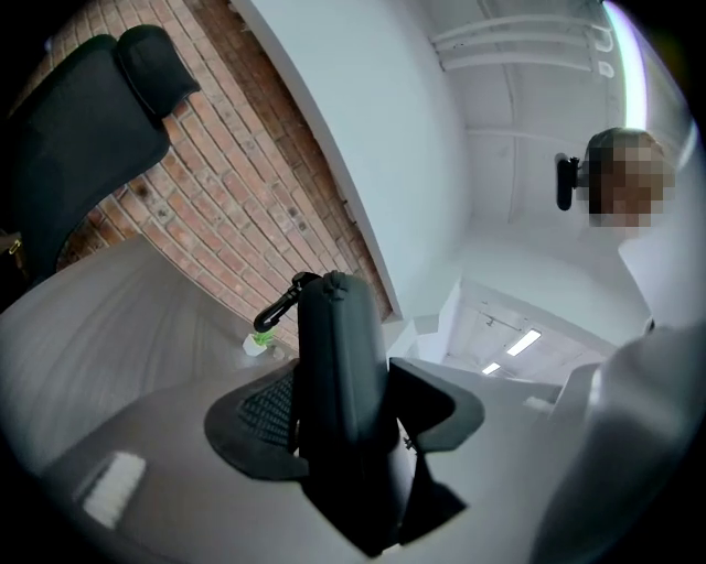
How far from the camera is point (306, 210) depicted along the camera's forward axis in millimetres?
643

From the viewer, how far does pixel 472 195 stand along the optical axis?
5.414 ft

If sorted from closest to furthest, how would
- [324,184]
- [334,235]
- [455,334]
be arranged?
[324,184], [334,235], [455,334]

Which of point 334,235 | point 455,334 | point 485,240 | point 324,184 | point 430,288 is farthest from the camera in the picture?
point 455,334

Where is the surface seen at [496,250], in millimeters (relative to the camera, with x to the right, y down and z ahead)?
(1637, -320, 1477)

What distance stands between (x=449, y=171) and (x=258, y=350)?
166.2cm

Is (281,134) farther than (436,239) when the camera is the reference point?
No

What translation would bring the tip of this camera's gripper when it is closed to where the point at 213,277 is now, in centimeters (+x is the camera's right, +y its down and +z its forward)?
(-48.7, -6.2, 38.3)

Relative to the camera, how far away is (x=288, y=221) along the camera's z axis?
612 millimetres

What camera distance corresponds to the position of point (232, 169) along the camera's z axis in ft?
1.361

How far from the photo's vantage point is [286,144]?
19.22 inches

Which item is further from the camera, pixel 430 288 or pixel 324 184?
pixel 430 288

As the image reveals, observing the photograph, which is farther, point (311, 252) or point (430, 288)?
point (430, 288)

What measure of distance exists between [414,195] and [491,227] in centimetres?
166.8

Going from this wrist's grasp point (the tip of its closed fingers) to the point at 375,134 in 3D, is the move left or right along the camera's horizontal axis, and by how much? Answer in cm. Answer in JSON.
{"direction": "right", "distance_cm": 10.1}

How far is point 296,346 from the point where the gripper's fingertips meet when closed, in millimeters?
869

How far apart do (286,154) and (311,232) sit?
1.073 feet

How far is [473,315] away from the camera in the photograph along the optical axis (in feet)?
10.678

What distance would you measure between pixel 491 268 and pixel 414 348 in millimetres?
1386

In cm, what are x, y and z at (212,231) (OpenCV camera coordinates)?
(-45.0, -15.7, 44.7)

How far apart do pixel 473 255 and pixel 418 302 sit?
91.9 cm

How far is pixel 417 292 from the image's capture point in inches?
53.14

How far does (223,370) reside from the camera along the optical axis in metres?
0.283

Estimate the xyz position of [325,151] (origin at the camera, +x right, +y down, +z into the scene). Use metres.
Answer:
(-0.087, -0.484, 0.534)

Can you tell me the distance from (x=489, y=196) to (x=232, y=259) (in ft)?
8.194

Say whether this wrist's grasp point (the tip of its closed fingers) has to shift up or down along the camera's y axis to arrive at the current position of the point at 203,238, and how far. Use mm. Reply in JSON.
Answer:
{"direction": "up", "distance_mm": 188}

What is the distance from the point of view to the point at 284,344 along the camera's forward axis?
0.778 metres
